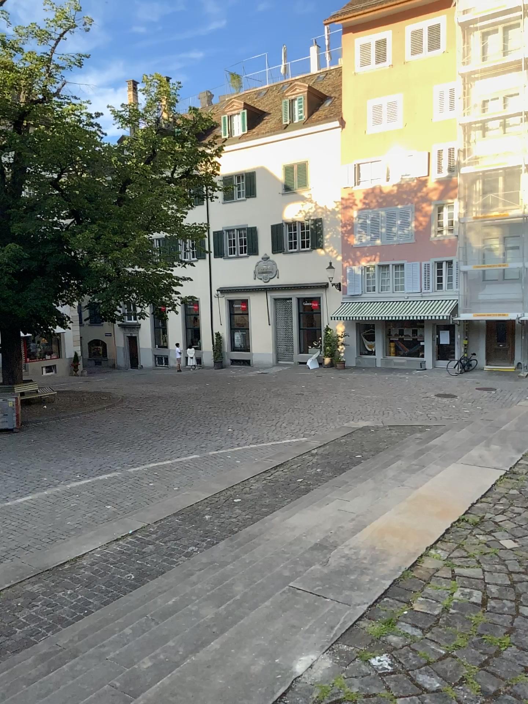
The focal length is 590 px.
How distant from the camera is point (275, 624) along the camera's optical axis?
217 cm

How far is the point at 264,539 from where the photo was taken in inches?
154

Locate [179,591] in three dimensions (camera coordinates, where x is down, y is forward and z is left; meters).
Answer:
(1.42, 3.37, 0.48)

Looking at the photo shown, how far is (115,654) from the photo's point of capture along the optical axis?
98.0 inches

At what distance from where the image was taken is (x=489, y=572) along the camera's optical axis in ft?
8.32

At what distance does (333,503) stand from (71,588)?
2271 millimetres

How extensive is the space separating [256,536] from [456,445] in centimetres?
170

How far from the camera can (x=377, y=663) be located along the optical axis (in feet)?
6.30

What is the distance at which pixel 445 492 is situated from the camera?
3.40 meters

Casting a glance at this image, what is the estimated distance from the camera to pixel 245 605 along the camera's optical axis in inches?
98.4

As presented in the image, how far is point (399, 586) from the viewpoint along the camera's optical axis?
2428 millimetres

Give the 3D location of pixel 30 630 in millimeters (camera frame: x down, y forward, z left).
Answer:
(1898, 3893, 1546)

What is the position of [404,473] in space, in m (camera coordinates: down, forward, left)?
(0.96, 4.38, -1.06)

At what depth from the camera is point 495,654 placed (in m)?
1.99
